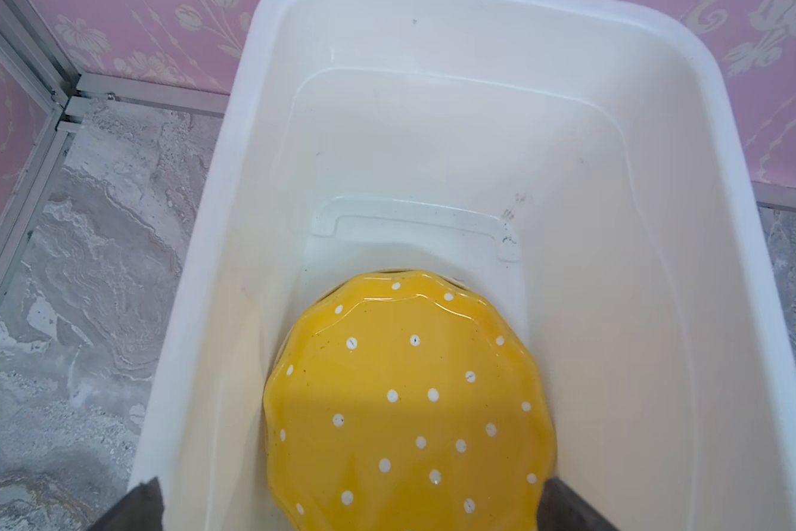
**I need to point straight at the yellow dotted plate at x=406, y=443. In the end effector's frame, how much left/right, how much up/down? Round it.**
Right by 0.03 m; down by 0.10 m.

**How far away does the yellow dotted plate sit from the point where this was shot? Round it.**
0.23 m.

